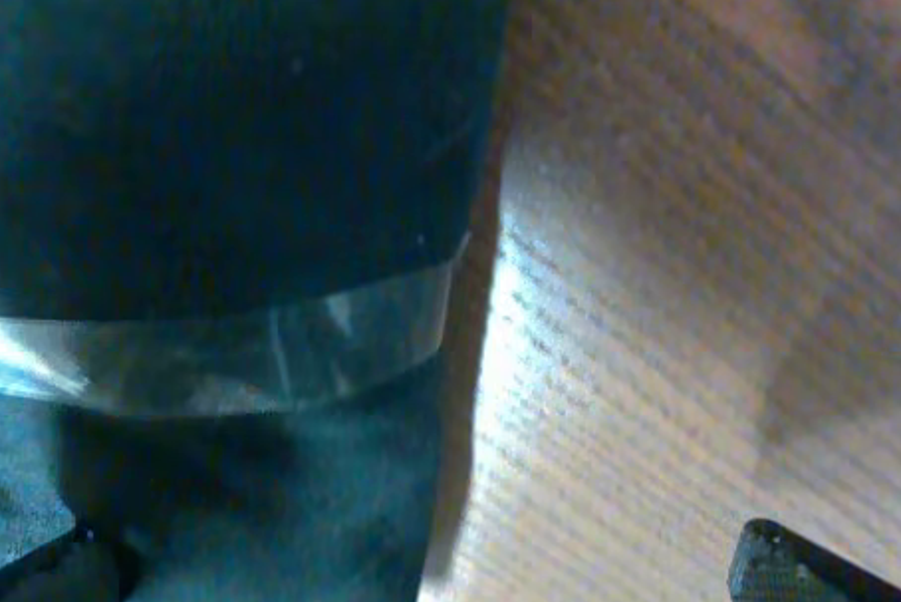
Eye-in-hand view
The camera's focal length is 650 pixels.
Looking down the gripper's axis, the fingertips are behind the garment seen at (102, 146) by 0.009m.
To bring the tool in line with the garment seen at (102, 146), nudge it left.
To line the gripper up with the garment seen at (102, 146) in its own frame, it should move 0.037m to the left and 0.058m up.
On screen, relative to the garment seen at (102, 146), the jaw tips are lower.
